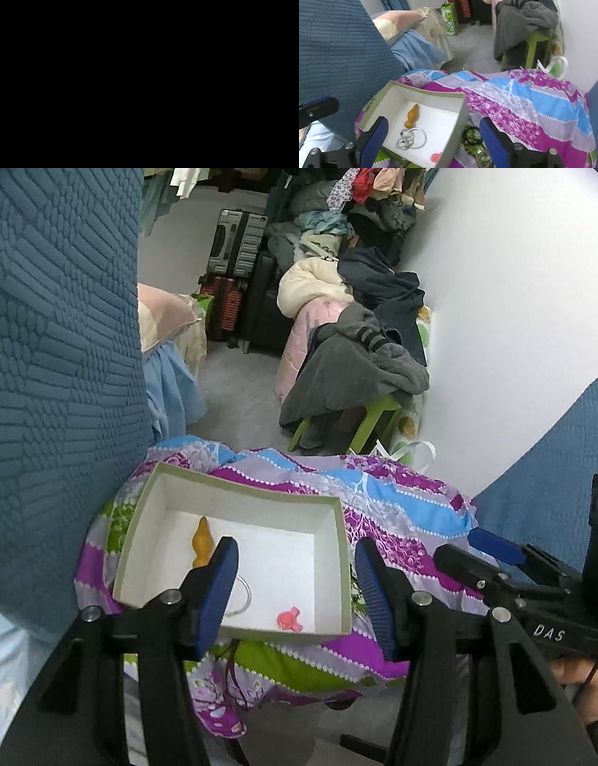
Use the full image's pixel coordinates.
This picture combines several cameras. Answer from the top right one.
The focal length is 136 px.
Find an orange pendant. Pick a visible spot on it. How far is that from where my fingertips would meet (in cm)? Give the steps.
Where the fingertips would meet: at (433, 119), depth ~ 12.9 cm
Orange pendant: at (413, 115), depth ~ 41.0 cm
Forward = object depth - fingertip depth = 41.0 - 12.9 = 28.1 cm
Right of the fingertips ~ -6.1 cm
Down from the fingertips ~ 6.9 cm
Total distance = sqrt(forward**2 + right**2 + down**2) = sqrt(28.1**2 + (-6.1)**2 + 6.9**2) = 29.6 cm
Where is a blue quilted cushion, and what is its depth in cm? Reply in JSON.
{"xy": [323, 45], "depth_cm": 26.3}
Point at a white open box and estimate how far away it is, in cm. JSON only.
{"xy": [461, 110], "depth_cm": 28.0}
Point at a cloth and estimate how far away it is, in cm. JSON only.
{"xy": [532, 102], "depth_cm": 30.9}
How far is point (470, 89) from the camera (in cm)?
39.5
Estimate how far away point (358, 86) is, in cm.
37.7
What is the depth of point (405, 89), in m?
0.404
